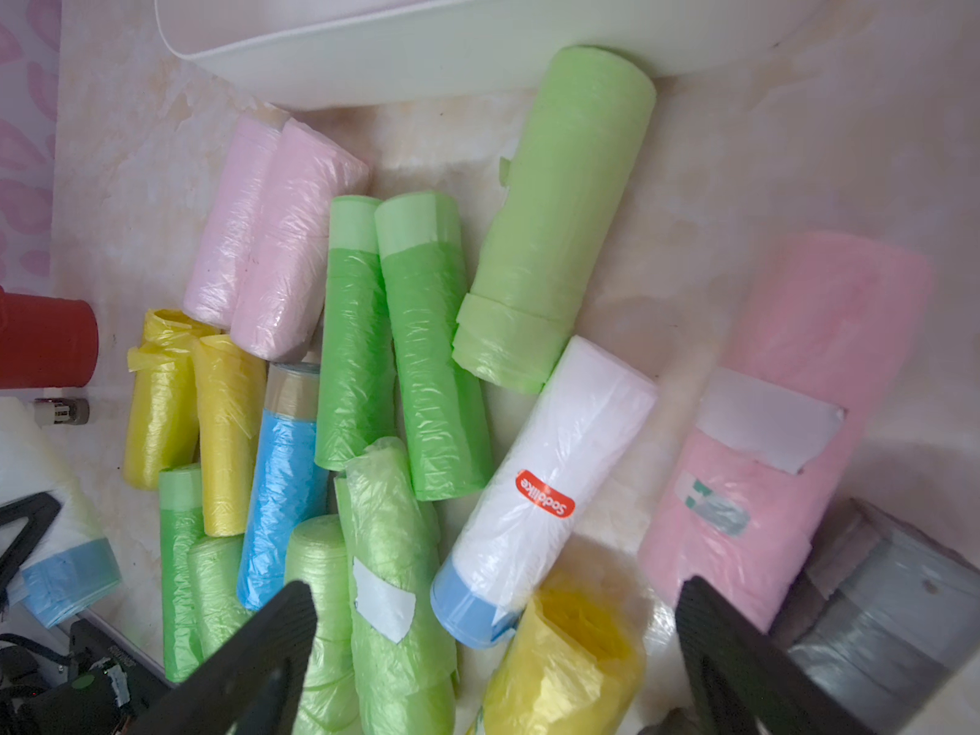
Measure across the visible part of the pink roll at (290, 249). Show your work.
True size ≈ 12.9 cm
Edges: (253, 353), (330, 141)
Apparent size = √((330 - 253)² + (353 - 141)²) = 226 px
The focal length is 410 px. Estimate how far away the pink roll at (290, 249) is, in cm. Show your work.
Depth = focal length × true size / apparent size = 410 × 12.9 / 226 = 23.4 cm
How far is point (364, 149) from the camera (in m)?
0.277
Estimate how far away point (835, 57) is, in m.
0.168
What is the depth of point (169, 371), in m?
0.307
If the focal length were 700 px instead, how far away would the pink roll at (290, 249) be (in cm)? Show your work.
Depth = focal length × true size / apparent size = 700 × 12.9 / 226 = 40.0 cm
